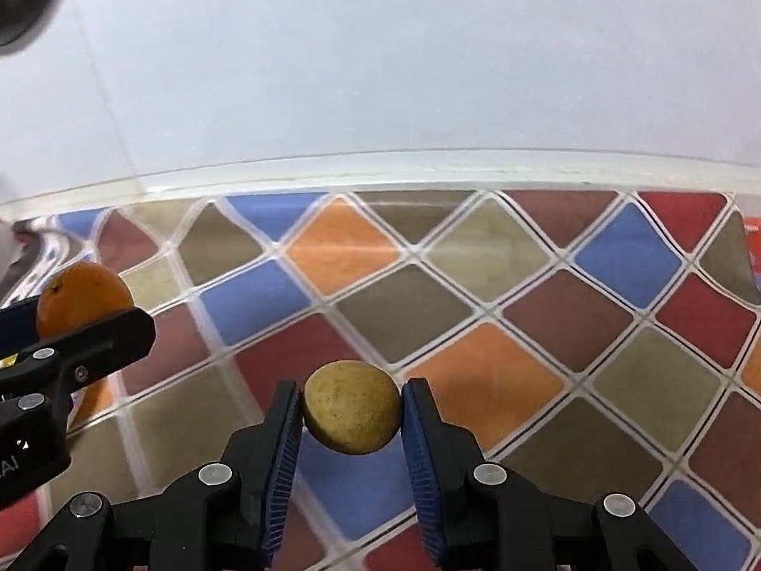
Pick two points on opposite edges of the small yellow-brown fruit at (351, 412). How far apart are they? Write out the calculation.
True size ≈ 2.6 cm
Opposite edges: (351, 360), (351, 455)
Size in pixels = 455 - 360 = 95 px
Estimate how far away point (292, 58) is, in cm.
28.8
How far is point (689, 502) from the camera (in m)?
0.15
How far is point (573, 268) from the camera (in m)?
0.29
